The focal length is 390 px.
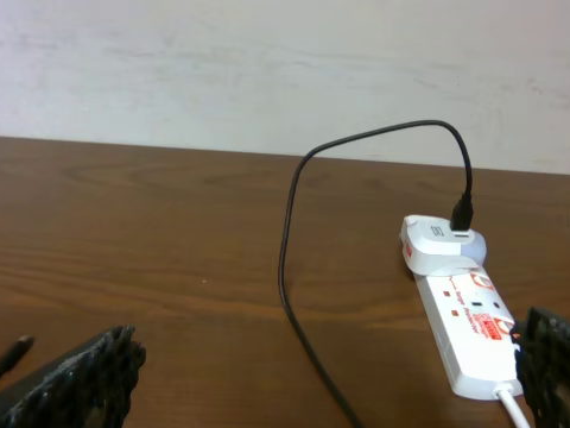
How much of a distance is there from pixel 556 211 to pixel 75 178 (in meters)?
0.633

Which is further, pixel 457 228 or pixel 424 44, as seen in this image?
pixel 424 44

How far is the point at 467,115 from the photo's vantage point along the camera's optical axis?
0.563 meters

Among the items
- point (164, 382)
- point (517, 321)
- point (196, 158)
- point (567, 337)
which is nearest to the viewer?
point (567, 337)

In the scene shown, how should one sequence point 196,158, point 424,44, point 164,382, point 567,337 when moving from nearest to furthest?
point 567,337 < point 164,382 < point 424,44 < point 196,158

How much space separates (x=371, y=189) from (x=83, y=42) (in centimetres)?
44.6

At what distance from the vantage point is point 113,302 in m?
0.336

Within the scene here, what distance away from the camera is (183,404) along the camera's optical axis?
25.6cm

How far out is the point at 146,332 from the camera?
1.011 feet

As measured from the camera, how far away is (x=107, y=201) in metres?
0.476

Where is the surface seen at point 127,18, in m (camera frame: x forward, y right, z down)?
(0.531, -0.210, -0.263)

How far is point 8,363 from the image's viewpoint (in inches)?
11.16

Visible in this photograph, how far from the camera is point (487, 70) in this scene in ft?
1.731

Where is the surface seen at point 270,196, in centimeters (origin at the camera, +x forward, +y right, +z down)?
(49.6, -1.8, -2.2)

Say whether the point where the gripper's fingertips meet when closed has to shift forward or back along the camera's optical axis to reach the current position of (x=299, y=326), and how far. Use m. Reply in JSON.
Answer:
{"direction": "forward", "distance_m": 0.219}

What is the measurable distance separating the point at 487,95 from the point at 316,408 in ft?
1.658

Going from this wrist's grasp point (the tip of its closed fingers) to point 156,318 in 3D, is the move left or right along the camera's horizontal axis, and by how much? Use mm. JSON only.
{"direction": "left", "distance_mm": 111}

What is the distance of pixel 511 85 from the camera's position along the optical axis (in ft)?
1.755

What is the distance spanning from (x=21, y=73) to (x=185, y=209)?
35.0 cm

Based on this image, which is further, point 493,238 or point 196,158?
point 196,158

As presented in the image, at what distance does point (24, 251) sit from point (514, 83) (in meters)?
0.646

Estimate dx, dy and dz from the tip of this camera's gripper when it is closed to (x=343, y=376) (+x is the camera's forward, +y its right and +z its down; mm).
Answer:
(179, 35, 82)

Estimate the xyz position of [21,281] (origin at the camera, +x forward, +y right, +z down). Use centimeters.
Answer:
(35.7, -23.1, 5.9)

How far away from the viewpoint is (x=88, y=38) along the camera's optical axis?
54.9cm

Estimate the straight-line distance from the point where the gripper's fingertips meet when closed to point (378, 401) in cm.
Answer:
19.5

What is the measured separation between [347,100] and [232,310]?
1.214 ft

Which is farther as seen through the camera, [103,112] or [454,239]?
[103,112]
